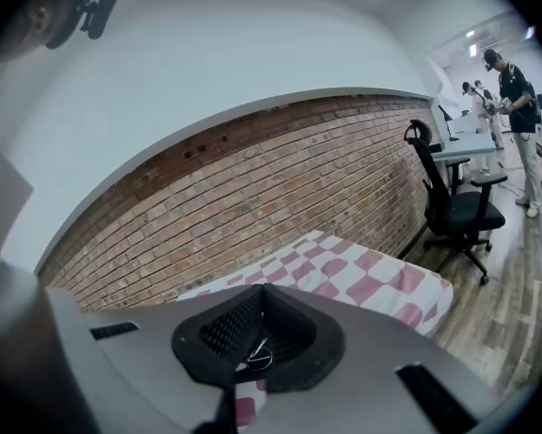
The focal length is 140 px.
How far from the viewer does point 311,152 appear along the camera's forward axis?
723 millimetres

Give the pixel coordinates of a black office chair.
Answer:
(454, 207)

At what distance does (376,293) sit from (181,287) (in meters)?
0.83

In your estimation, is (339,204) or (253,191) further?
(339,204)

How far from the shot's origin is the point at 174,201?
1.938ft

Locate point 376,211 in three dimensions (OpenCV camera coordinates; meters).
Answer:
(0.746, -0.038, 0.874)

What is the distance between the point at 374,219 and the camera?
873mm

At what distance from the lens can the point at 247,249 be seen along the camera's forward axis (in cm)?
69.1

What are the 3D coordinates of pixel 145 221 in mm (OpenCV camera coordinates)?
(-620, 25, 562)

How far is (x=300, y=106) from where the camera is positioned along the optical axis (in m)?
0.68

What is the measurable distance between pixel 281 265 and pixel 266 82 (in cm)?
81.6

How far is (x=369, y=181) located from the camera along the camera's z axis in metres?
0.83

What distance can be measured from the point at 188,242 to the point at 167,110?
0.60 metres

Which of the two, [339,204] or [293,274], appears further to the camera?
[339,204]

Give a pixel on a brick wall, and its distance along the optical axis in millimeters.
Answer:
[276,183], 693 millimeters

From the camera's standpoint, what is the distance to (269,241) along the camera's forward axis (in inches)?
28.03

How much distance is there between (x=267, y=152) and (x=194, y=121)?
1.187ft

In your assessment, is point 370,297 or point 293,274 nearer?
point 370,297

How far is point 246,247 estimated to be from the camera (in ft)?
2.26
